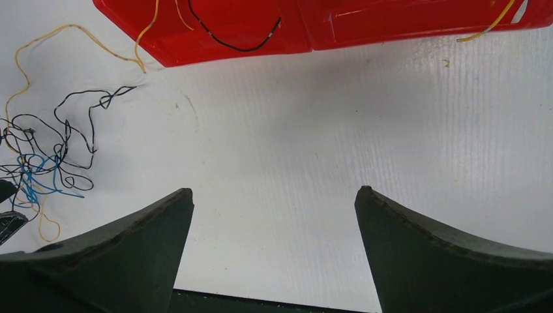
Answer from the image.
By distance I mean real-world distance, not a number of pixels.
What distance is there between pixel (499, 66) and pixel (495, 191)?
Estimated: 3.4 in.
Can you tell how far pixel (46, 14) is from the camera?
11.7 in or so.
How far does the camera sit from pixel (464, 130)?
Pixel (464, 130) sits about 7.7 in away.
